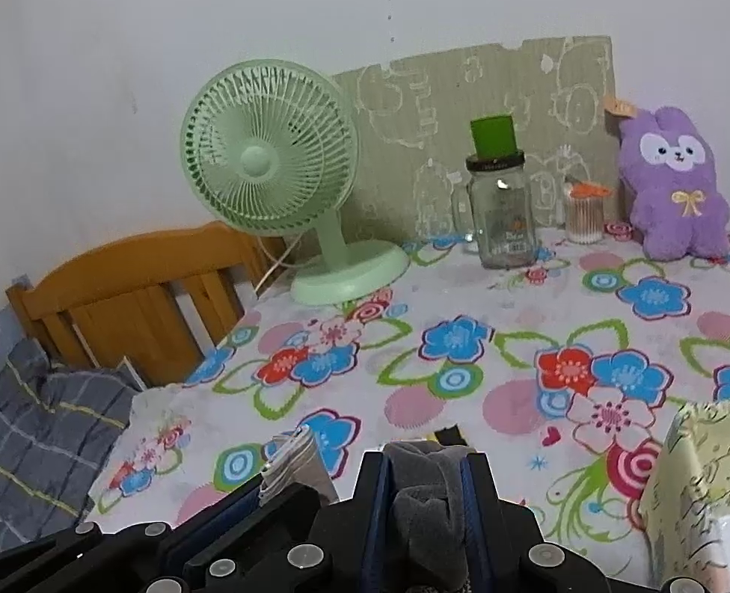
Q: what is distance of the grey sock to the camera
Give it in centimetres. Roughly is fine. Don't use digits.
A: ten centimetres
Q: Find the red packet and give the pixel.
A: not in the image
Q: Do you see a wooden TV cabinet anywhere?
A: no
